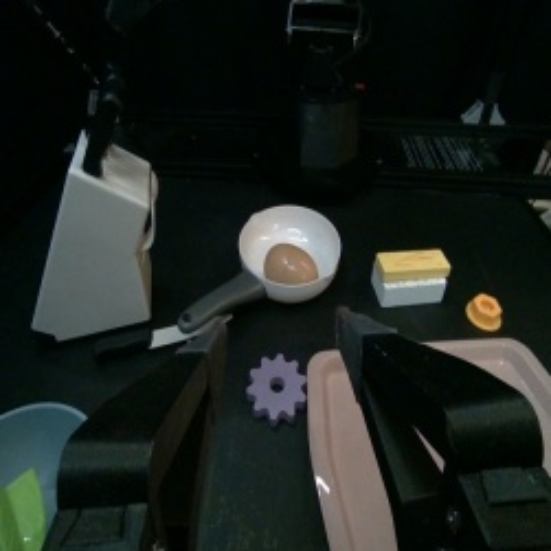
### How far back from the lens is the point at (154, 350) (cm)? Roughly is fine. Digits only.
35

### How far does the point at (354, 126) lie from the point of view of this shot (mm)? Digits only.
557

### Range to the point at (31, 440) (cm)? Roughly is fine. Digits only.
25

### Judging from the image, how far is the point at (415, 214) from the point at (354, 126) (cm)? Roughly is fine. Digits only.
15

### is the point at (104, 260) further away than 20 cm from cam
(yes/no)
Yes

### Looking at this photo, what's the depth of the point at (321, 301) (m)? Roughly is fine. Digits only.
0.40

